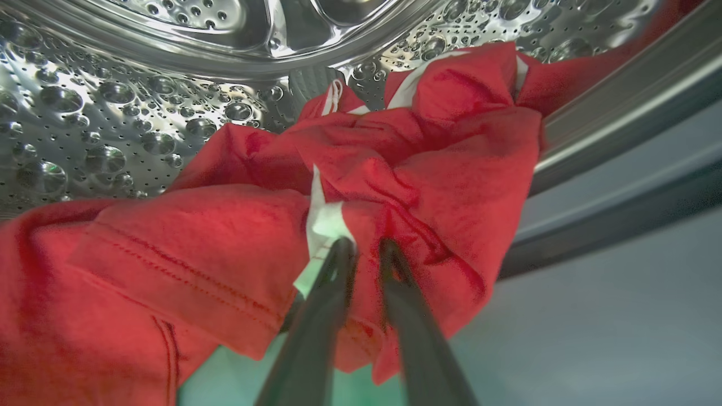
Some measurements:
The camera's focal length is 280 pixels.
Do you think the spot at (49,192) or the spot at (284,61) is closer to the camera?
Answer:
The spot at (49,192).
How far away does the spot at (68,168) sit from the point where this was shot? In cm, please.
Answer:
18.6cm.
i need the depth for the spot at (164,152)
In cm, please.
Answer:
22.5cm.
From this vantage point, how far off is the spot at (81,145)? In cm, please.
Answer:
19.3cm.
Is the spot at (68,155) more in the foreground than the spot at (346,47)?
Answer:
Yes.
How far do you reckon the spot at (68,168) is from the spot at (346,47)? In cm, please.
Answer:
25.9cm.
